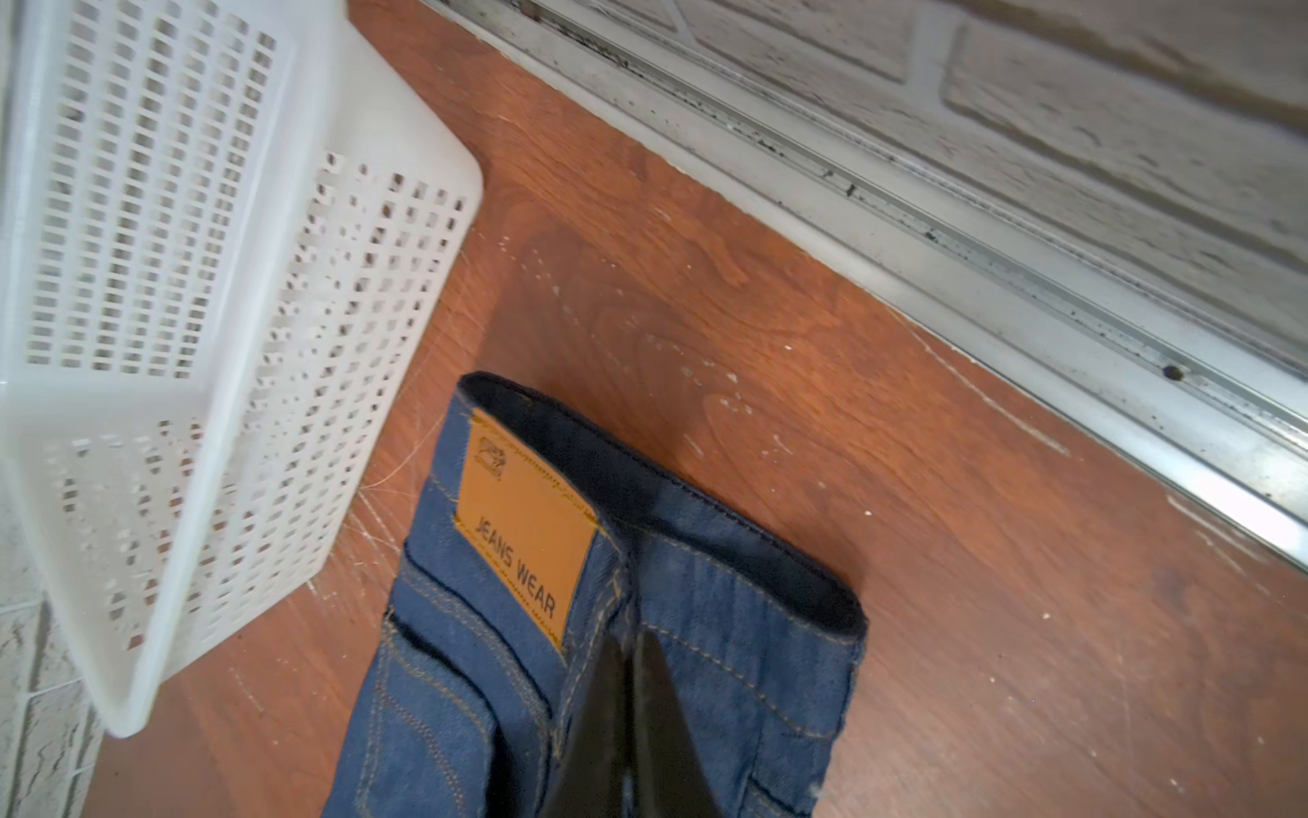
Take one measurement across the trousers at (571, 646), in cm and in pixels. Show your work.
Real size: about 20.3 cm
Edge pixels: (392, 590), (840, 730)
Size in pixels = sqrt((840 - 392)^2 + (730 - 590)^2) = 469 px
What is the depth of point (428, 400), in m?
0.26
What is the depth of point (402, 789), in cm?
22.2
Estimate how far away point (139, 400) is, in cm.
34.5
